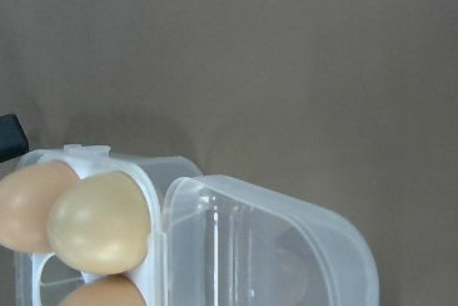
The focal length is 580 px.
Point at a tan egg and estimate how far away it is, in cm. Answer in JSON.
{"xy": [18, 205], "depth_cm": 25.6}
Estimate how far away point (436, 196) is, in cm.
20.6
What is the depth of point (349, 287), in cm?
21.2
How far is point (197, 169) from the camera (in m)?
0.268
